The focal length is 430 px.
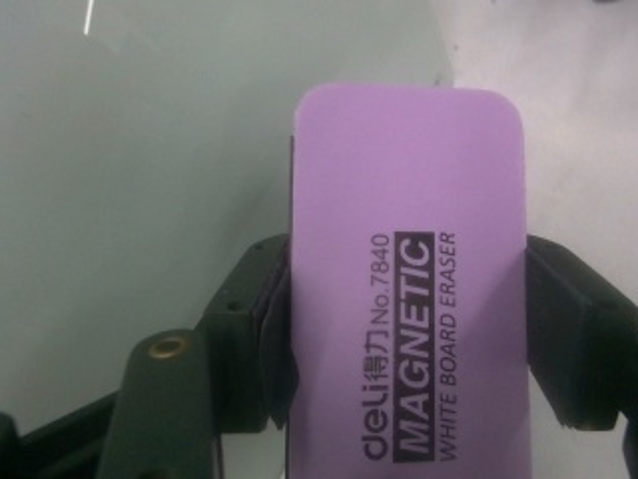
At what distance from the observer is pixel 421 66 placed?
20.0cm

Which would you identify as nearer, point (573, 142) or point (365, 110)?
point (365, 110)

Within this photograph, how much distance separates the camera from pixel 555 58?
0.748 ft

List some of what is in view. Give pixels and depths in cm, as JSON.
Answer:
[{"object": "purple magnetic whiteboard eraser", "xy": [407, 290], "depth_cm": 7.7}]

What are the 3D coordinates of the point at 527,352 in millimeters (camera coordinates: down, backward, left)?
(22, -79, -40)

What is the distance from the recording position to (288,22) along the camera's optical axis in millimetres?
134

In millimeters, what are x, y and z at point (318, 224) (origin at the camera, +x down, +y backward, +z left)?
(-3, -79, 0)

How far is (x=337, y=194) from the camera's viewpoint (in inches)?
3.13

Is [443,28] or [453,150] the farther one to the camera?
[443,28]

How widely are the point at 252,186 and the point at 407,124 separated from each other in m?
0.065

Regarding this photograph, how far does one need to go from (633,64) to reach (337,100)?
0.741ft

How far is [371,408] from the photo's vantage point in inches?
2.92

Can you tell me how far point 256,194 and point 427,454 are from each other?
8.9cm

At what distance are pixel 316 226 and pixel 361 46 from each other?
0.111 m

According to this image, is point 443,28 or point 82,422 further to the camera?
point 443,28

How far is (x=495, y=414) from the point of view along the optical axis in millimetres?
75

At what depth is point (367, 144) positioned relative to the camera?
0.081 meters

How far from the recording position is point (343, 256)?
0.078 m
